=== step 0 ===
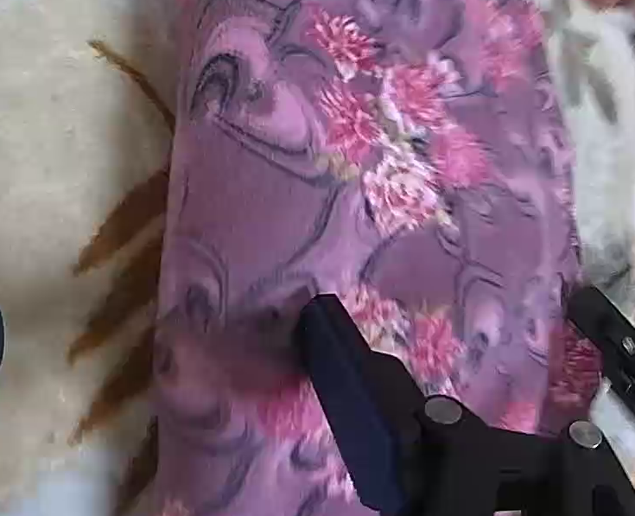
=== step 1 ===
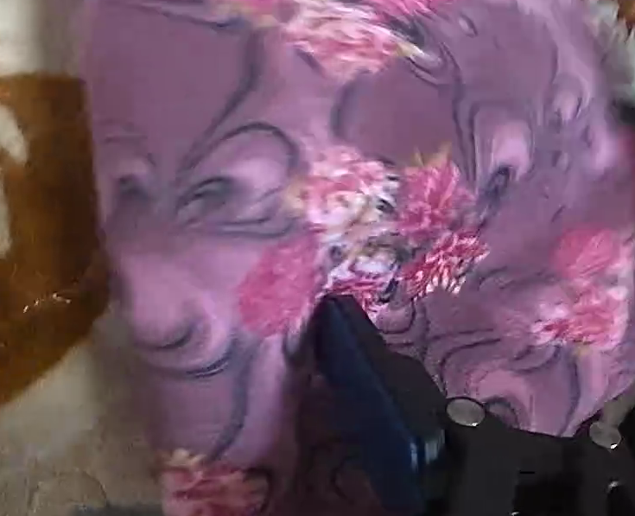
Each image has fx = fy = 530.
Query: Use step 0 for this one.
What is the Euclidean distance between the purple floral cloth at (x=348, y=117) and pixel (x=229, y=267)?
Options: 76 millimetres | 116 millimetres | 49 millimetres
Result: 49 millimetres
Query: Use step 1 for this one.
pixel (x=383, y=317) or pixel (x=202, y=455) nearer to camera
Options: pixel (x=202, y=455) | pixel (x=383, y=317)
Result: pixel (x=202, y=455)
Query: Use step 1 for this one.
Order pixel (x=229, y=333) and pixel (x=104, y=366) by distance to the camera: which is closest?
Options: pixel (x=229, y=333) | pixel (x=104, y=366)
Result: pixel (x=229, y=333)
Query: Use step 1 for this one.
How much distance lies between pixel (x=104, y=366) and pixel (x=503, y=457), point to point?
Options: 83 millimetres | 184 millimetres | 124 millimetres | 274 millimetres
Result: 83 millimetres
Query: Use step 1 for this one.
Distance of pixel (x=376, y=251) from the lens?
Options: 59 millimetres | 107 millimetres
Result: 107 millimetres
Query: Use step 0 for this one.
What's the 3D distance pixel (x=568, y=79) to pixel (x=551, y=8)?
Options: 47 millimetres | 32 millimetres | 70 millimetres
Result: 70 millimetres
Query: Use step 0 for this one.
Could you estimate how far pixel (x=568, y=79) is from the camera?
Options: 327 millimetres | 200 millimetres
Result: 327 millimetres
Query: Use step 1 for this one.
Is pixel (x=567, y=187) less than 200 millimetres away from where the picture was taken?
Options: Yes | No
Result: Yes
